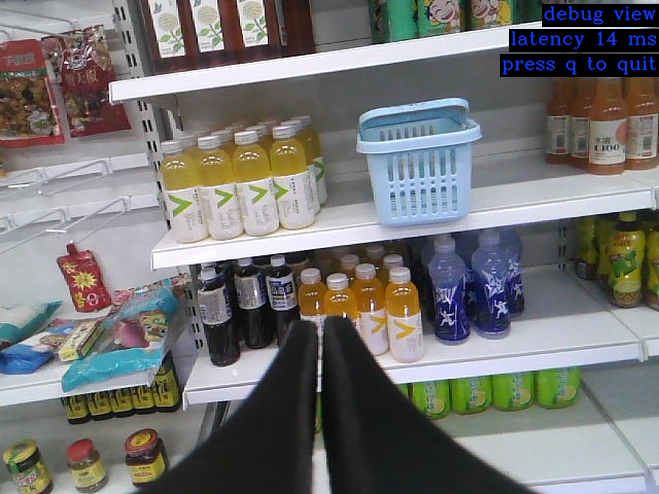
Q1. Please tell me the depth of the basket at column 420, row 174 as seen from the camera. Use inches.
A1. 32.0 in

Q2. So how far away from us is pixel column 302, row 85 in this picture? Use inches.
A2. 45.6 in

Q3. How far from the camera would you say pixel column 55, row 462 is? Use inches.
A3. 43.0 in

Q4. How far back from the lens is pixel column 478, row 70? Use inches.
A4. 44.8 in

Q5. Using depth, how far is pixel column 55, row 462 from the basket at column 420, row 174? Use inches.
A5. 38.2 in

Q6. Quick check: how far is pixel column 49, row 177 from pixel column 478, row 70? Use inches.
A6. 37.4 in

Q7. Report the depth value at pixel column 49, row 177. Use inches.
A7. 42.0 in

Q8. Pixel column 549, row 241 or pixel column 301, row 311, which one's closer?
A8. Pixel column 301, row 311

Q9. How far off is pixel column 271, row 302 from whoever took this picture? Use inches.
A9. 41.6 in

